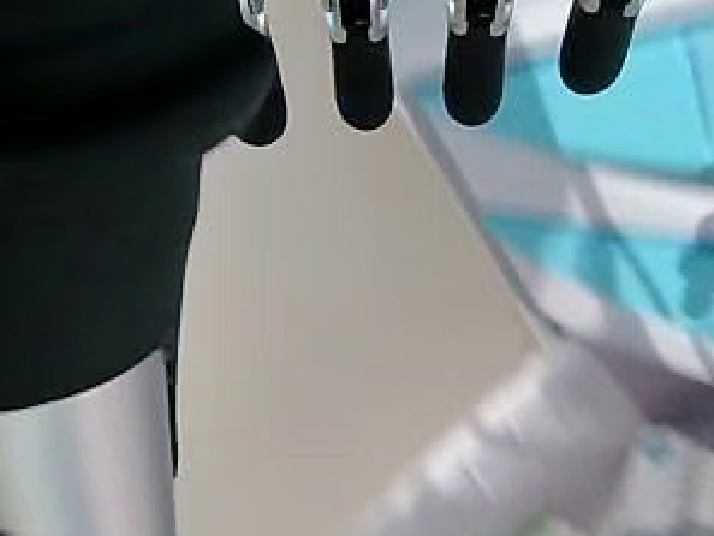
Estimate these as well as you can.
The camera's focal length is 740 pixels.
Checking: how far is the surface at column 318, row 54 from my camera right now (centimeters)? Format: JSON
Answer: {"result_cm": 61.7}
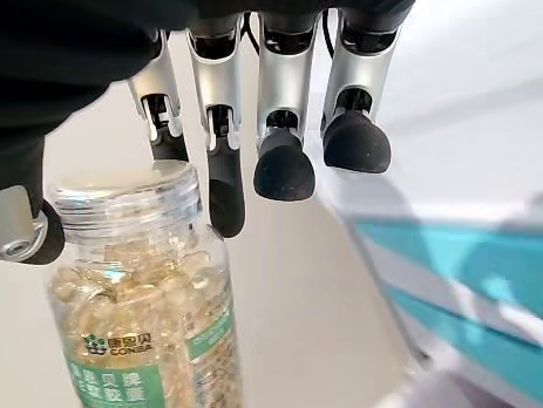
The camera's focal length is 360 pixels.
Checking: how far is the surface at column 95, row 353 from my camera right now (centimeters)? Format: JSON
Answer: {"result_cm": 9.1}
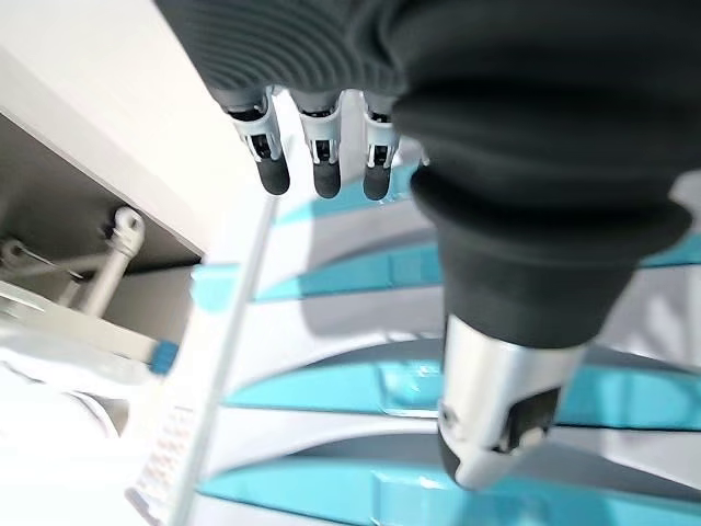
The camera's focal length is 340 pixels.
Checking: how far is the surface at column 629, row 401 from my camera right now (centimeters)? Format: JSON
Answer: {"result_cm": 19.4}
